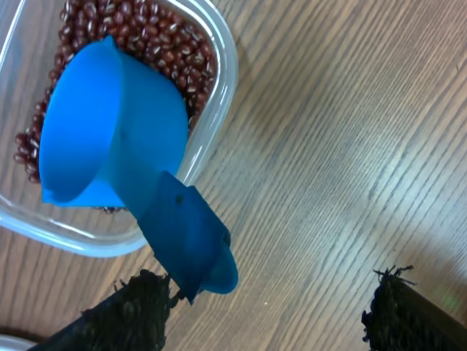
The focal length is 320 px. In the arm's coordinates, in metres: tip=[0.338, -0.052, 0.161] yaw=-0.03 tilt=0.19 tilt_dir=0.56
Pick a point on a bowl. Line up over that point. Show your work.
Bowl: at (12, 37)
Where the gripper would land: (242, 150)
Gap right in the picture: about -0.114 m
Gap up in the picture: about 0.078 m
Picture right, in the arm's axes = (cos(yaw), sin(yaw)) = (cos(-0.03), sin(-0.03)) = (1.000, -0.030)
Picture up, in the arm's axes = (-sin(yaw), cos(yaw)) = (0.030, 1.000)
Move = gap right * picture right + gap up * picture up = -0.114 * (1.000, -0.030) + 0.078 * (0.030, 1.000) = (-0.112, 0.081) m
Target = tip + move = (0.338, -0.052) + (-0.112, 0.081) = (0.226, 0.029) m
Length of the move = sqrt((-0.112)^2 + 0.081^2) = 0.138 m
Lined up before the move (within 0.02 m)? 0.138 >= 0.02, so no
